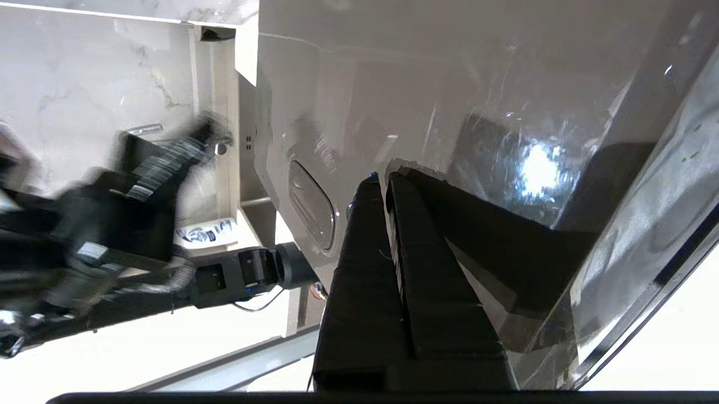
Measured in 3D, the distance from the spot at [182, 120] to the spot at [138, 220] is 101.6 centimetres.
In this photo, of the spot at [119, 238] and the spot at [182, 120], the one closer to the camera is the spot at [119, 238].
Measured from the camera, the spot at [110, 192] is 27.2 centimetres away.
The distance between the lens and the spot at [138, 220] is 27.3 centimetres.
